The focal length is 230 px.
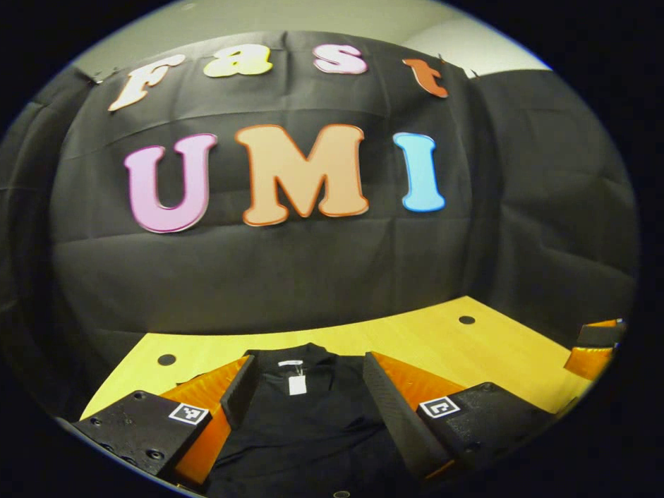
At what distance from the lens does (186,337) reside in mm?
484

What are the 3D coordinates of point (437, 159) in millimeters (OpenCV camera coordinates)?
(353, -328, 617)

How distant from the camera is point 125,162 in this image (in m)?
0.399

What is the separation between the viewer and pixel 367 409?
0.269 metres

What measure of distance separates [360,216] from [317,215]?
0.381ft

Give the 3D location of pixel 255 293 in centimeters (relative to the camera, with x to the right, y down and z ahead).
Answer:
(-20.1, 13.3, 55.4)

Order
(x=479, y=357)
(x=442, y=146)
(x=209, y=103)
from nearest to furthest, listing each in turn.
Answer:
(x=479, y=357) < (x=209, y=103) < (x=442, y=146)

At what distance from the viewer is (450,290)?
70.0cm

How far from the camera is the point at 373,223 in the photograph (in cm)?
59.8

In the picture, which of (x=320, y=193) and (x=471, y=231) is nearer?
(x=320, y=193)

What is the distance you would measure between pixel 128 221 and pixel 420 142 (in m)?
0.915

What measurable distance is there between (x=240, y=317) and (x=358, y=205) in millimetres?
475

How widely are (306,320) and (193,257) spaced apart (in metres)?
0.373

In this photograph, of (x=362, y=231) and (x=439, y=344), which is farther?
(x=362, y=231)

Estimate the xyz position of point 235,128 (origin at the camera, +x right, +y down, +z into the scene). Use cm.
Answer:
(-24.7, -37.2, 47.6)

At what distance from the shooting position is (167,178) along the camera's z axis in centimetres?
45.3

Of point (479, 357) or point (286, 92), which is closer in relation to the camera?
point (479, 357)

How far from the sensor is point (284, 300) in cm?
58.0

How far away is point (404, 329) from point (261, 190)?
558 mm

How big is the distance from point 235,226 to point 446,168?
26.35 inches

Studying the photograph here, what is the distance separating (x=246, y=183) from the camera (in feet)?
1.653

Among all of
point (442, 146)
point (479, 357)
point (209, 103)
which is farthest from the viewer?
point (442, 146)

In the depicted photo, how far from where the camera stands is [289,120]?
1.658ft
